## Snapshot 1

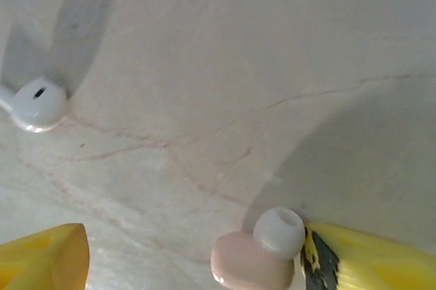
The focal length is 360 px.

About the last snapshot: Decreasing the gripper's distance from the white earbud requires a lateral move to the left.
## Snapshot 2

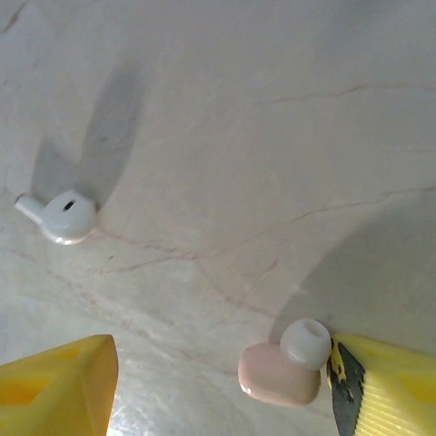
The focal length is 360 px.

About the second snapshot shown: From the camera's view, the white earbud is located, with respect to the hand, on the left.
